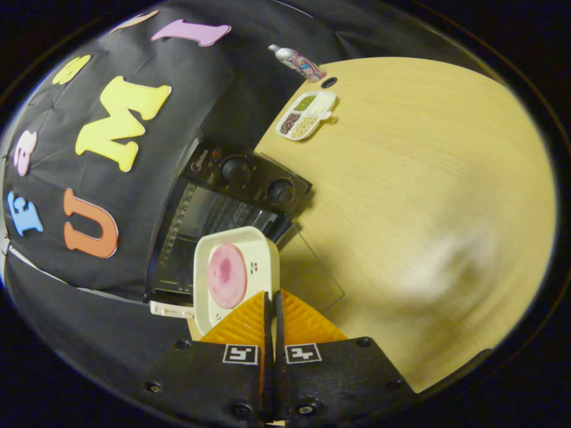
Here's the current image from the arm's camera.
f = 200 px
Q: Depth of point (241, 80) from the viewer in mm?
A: 469 mm
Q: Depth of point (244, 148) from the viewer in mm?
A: 212 mm
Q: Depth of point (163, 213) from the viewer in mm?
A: 212 mm
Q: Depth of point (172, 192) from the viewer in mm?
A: 200 mm
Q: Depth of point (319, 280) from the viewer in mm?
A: 247 mm
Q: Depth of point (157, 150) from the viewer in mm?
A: 490 mm
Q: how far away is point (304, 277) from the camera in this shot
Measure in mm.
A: 267 mm
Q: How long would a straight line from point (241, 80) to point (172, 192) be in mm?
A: 552 mm
